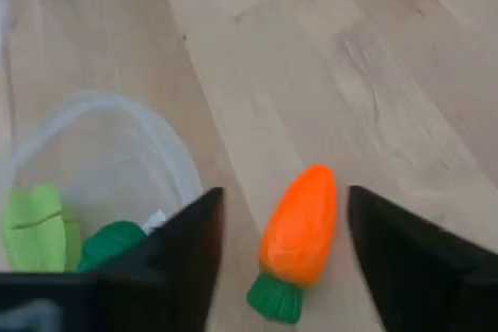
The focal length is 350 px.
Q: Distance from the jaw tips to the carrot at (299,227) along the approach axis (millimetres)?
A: 66 millimetres.
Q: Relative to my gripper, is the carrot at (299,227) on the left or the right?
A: Right.
